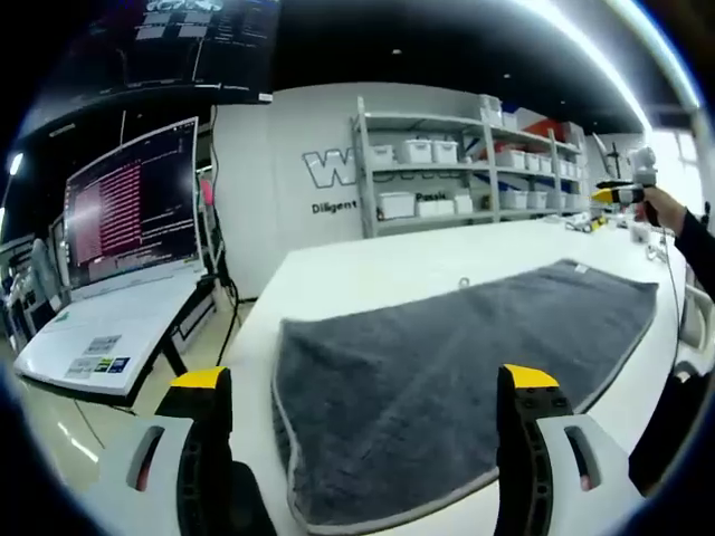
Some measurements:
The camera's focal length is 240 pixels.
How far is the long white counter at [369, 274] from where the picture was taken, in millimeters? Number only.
615
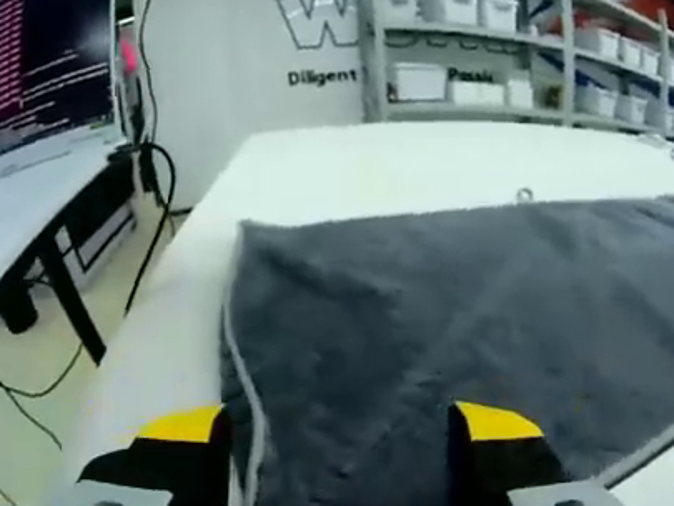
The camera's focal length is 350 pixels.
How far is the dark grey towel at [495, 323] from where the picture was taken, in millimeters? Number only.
216
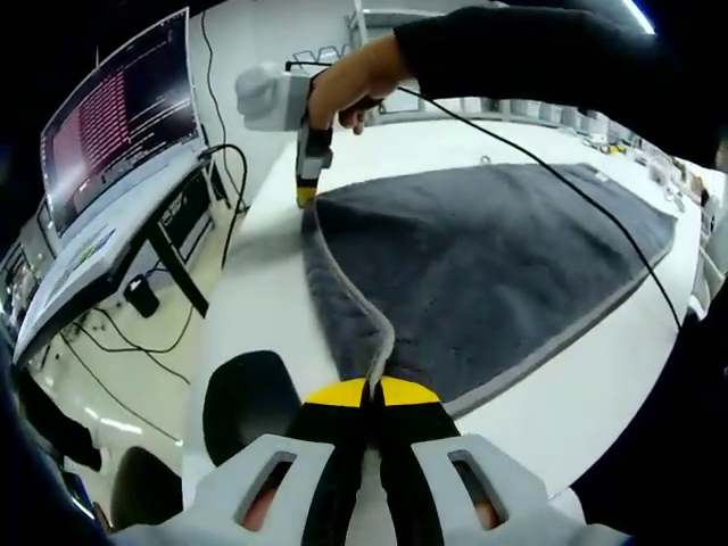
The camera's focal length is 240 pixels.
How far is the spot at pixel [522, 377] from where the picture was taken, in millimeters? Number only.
110
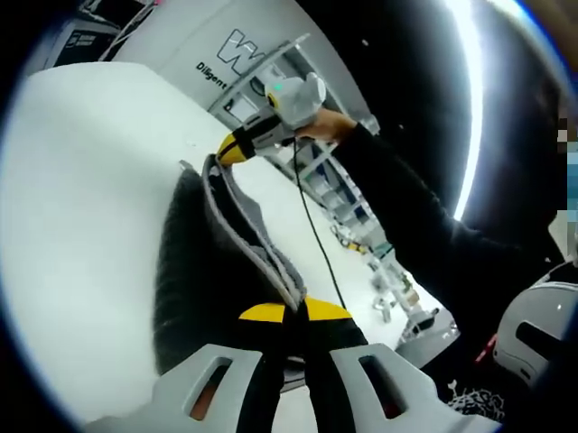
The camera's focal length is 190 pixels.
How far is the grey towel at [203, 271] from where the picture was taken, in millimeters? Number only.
185
